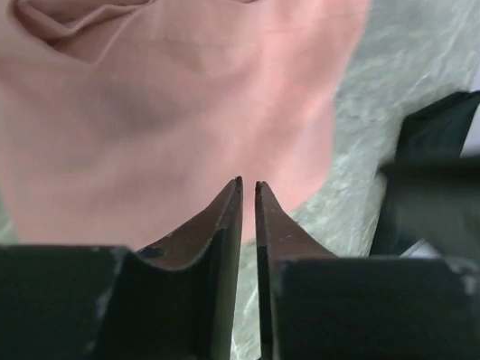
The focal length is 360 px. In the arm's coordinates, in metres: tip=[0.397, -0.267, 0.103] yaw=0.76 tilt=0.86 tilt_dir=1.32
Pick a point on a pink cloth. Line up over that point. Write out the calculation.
Pink cloth: pixel (158, 62)
Where the gripper would land: (167, 138)
Offset right in the picture ~ -0.002 m
Offset up in the picture ~ 0.042 m
Picture right, in the arm's axes = (cos(yaw), sin(yaw)) = (cos(0.76), sin(0.76)) = (0.725, 0.689)
Picture up, in the arm's axes = (-sin(yaw), cos(yaw)) = (-0.689, 0.725)
Move = offset right * picture right + offset up * picture up = -0.002 * (0.725, 0.689) + 0.042 * (-0.689, 0.725) = (-0.030, 0.029) m
Goal = tip + move = (0.397, -0.267) + (-0.030, 0.029) = (0.367, -0.238) m
Length of the move = sqrt((-0.030)**2 + 0.029**2) = 0.042 m
Lined up before the move (within 0.02 m)? 0.042 >= 0.02, so no
